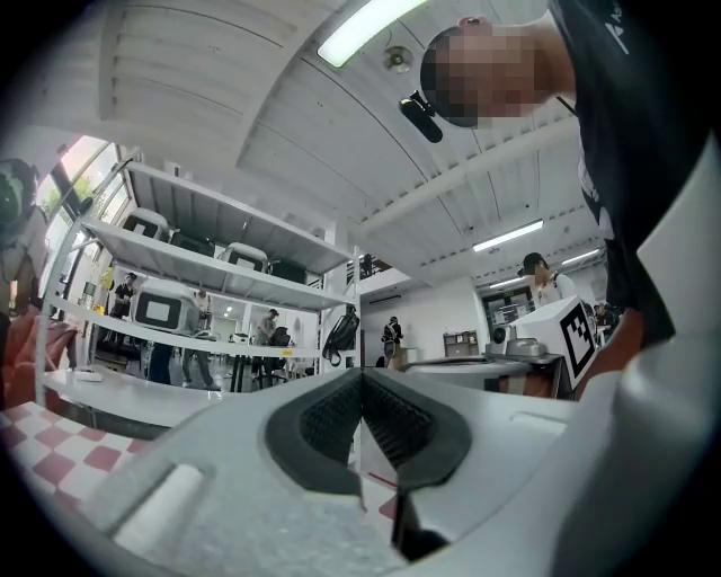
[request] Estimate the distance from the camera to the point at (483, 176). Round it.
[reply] Approx. 177 centimeters.
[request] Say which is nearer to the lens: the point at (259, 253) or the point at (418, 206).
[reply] The point at (259, 253).
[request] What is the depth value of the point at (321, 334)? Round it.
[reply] Approx. 182 centimeters.
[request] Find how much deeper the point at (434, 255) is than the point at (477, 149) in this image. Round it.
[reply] Approx. 237 centimeters.
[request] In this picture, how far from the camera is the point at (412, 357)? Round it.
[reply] Approx. 480 centimeters.
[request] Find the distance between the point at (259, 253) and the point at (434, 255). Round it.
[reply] Approx. 369 centimeters.
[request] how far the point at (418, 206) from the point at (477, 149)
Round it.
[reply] Approx. 117 centimeters.
